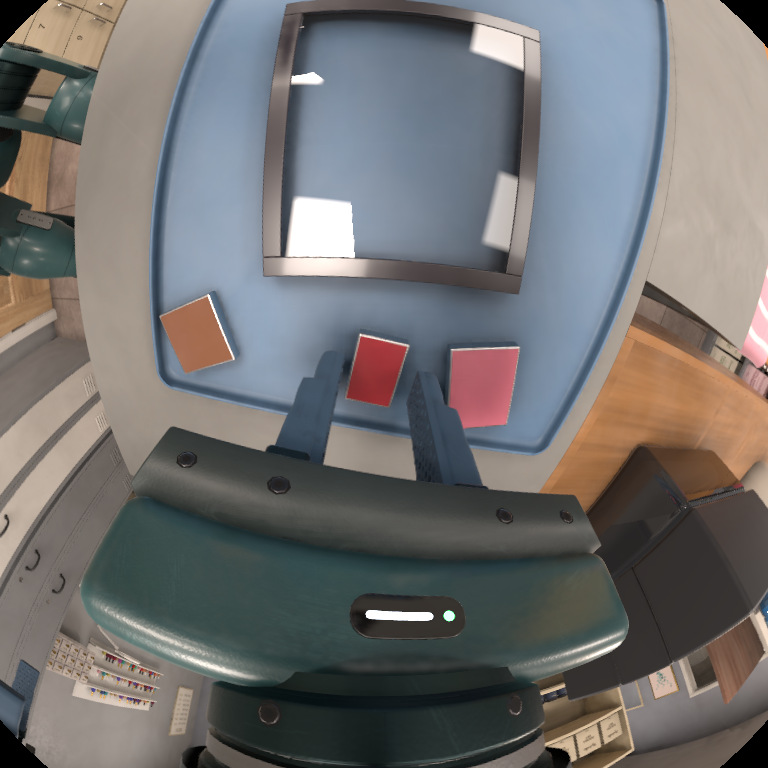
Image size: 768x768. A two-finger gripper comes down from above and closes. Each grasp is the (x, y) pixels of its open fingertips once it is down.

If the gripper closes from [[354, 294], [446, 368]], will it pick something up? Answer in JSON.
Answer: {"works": false, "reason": "slips"}

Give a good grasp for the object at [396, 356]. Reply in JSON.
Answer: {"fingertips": [[330, 358], [419, 376]]}

